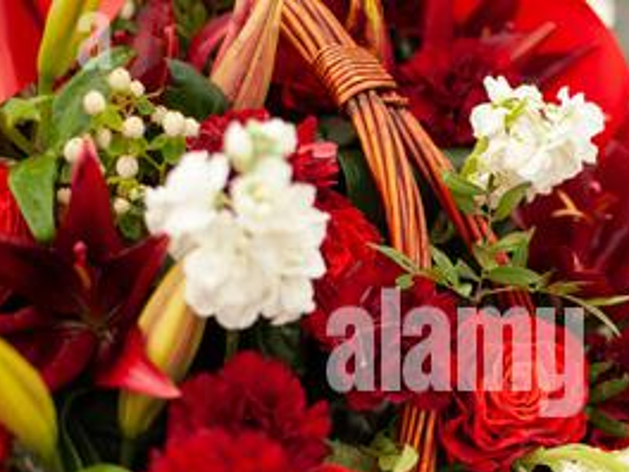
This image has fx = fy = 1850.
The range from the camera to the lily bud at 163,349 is 29 inches.
